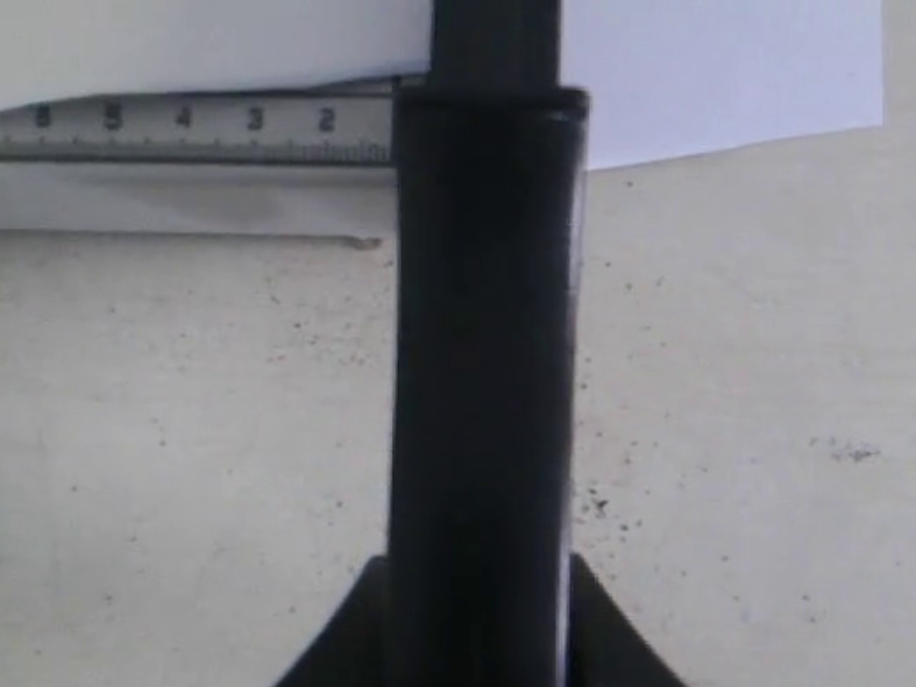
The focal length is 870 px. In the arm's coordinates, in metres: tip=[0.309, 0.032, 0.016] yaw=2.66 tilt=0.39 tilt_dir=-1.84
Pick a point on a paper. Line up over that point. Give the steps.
Paper: pixel (682, 75)
Spot straight below the gripper: (472, 622)
Gap right in the picture ≈ 0.033 m
Gap up in the picture ≈ 0.088 m
Picture right, in the arm's axes = (cos(yaw), sin(yaw)) = (cos(2.66), sin(2.66)) = (-0.886, 0.463)
Picture up, in the arm's axes = (-sin(yaw), cos(yaw)) = (-0.463, -0.886)
Move = gap right × picture right + gap up × picture up = 0.033 × (-0.886, 0.463) + 0.088 × (-0.463, -0.886) = (-0.070, -0.063) m
Target = tip + move = (0.309, 0.032) + (-0.070, -0.063) = (0.239, -0.031) m
Distance to move = √((-0.070)² + (-0.063)²) = 0.094 m
Lined up already (within 0.02 m)? 0.094 ≥ 0.02, so no
